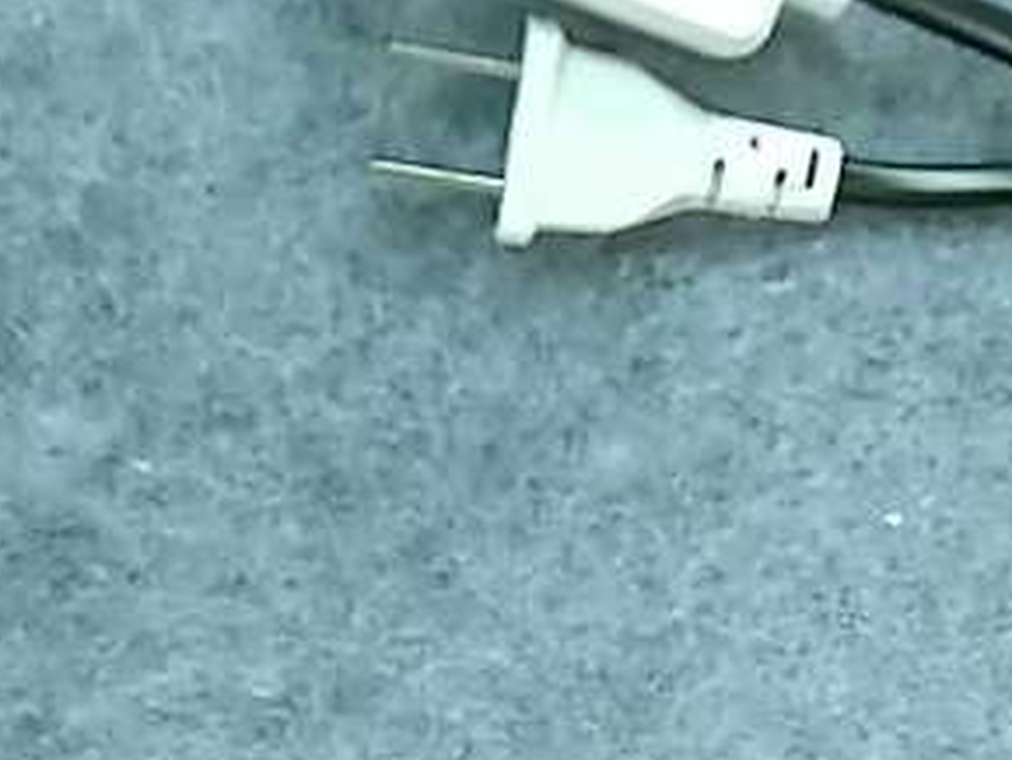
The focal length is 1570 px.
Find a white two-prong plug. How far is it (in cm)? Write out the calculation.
Position in the image: (611, 148)
Edge pixels: (569, 233), (637, 67)
Span in the image = √((637 − 569)² + (233 − 67)²) = 179 px
Real span ≈ 1.9 cm
Distance = focal length × real span / span in the image = 1570 × 1.9 / 179 = 16.7 cm
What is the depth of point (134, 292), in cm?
19.0
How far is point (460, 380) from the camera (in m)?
0.193
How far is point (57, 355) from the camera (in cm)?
19.2
